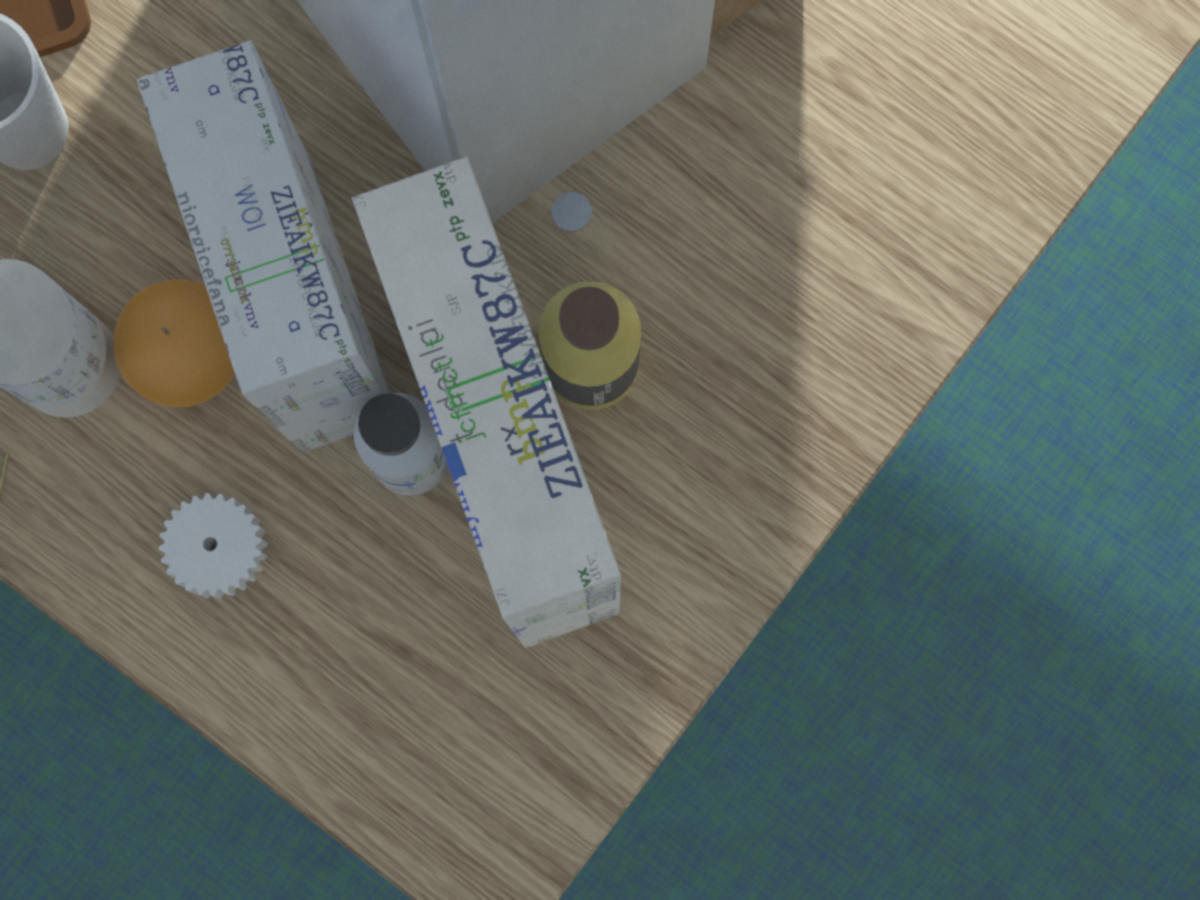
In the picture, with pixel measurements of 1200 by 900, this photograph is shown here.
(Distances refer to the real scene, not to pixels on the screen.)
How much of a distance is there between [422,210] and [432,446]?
197 millimetres

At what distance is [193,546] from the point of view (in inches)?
50.39

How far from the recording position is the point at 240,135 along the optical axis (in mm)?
1114

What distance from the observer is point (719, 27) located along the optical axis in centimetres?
132.7

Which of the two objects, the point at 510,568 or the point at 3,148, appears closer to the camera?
the point at 510,568

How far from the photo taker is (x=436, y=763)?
4.225ft

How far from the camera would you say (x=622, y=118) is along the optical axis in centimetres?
131.3

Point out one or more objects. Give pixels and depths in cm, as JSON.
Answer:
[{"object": "bottle", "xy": [590, 344], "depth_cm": 117.6}]

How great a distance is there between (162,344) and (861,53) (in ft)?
1.388

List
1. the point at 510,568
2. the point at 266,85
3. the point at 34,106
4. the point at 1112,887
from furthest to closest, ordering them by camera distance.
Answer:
the point at 1112,887 → the point at 34,106 → the point at 266,85 → the point at 510,568

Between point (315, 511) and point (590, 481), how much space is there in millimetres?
152

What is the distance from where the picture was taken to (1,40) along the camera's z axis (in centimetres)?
125.9

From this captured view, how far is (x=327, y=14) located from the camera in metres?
1.242

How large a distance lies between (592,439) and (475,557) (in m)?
0.092

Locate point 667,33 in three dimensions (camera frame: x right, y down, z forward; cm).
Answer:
(3.5, -21.3, 121.5)

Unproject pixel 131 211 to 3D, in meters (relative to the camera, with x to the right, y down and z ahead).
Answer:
(-0.263, -0.134, 1.328)

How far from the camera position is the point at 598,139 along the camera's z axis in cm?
131.9
